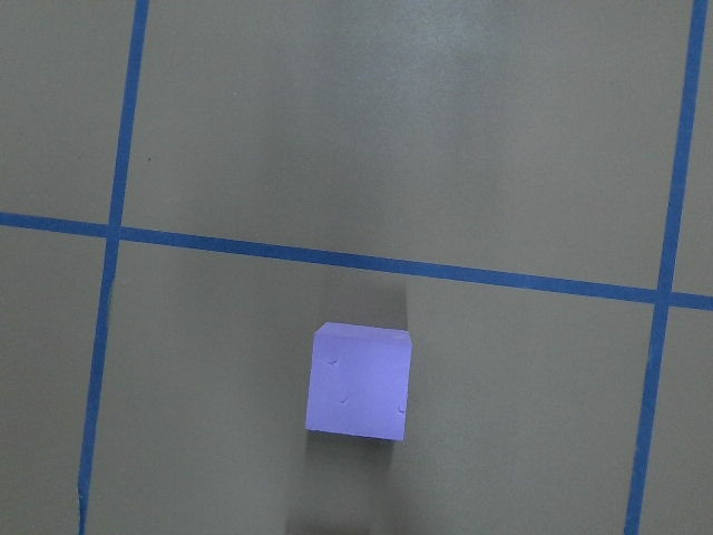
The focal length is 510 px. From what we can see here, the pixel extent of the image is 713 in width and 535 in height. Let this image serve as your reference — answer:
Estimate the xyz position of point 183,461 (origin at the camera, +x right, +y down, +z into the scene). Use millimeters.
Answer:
(-130, 147, 384)

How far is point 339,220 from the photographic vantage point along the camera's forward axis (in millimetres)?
376

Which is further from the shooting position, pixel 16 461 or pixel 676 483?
pixel 16 461

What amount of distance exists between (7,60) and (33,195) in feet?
0.344

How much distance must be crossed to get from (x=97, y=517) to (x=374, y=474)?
0.214 metres

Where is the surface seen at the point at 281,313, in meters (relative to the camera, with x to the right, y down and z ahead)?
(-0.056, 0.036, 0.379)

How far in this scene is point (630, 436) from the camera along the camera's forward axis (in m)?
0.366

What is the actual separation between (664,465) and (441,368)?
17.2 cm

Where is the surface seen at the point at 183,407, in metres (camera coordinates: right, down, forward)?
(-0.130, 0.106, 0.384)

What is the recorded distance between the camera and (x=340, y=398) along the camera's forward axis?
0.317 meters

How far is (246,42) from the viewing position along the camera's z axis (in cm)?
37.8

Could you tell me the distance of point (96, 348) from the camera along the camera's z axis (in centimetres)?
38.7

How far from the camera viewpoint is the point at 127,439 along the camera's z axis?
0.386m

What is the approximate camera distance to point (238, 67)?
379 millimetres

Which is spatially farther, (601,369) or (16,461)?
(16,461)

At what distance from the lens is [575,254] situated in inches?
14.45

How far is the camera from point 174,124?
0.382 meters

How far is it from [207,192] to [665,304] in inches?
13.40

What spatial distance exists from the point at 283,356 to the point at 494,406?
0.516ft

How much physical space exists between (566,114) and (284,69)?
206 millimetres
